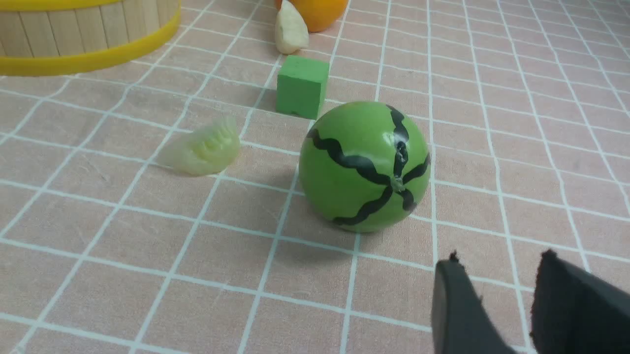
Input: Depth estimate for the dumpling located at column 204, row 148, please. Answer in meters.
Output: It's roughly 0.292 m from the lens.
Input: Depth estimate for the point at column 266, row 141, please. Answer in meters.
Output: It's roughly 0.335 m from the lens.
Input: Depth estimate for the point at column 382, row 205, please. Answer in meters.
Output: It's roughly 0.239 m from the lens.
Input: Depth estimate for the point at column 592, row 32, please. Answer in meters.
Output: It's roughly 0.575 m from the lens.
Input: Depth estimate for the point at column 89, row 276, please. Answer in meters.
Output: It's roughly 0.236 m from the lens.
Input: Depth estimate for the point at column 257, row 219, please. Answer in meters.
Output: It's roughly 0.278 m from the lens.
